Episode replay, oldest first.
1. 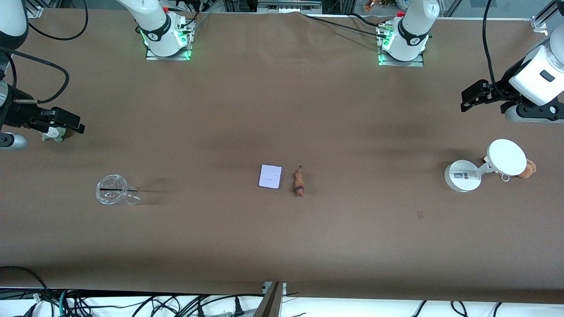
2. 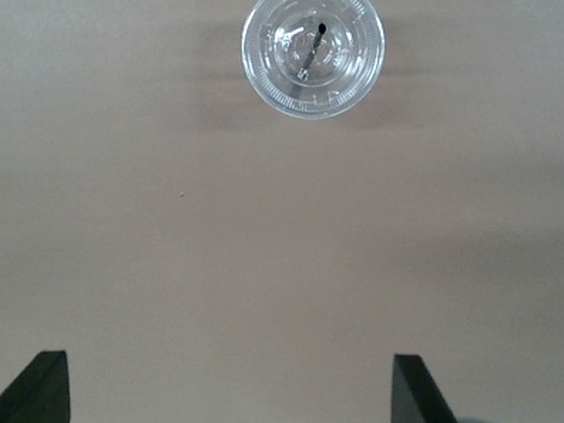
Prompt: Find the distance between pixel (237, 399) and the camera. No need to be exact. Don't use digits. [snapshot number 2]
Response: Sixty-two centimetres

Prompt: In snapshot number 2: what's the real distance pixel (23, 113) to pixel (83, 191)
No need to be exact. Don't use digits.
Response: Ten centimetres

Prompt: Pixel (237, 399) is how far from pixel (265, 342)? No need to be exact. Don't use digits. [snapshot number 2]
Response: Eight centimetres

